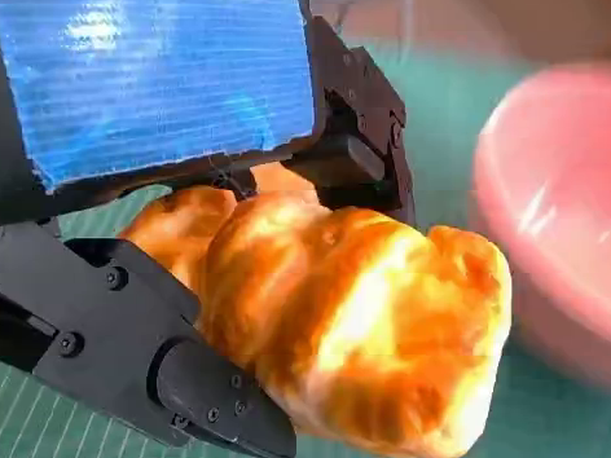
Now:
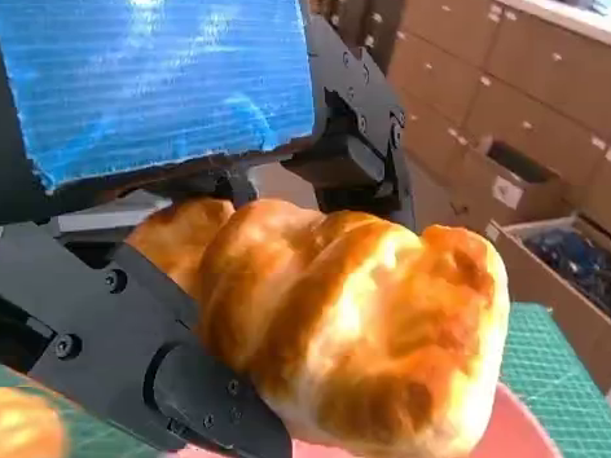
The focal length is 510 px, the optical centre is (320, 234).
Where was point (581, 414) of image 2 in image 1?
out of view
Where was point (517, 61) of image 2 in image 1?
out of view
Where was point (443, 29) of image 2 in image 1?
out of view
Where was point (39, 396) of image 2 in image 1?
hidden
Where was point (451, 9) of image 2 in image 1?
out of view
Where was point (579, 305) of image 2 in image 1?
out of view
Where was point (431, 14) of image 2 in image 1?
out of view
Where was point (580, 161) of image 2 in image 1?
out of view
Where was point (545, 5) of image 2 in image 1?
out of view
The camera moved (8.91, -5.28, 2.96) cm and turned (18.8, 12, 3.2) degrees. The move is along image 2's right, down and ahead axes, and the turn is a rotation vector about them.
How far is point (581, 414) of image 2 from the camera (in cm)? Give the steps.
Same point in image 1: out of view, so can't triangulate
Estimated depth ~ 42.0 cm
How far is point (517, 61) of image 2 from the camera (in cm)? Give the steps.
Same point in image 1: out of view, so can't triangulate
Estimated depth ~ 200.5 cm
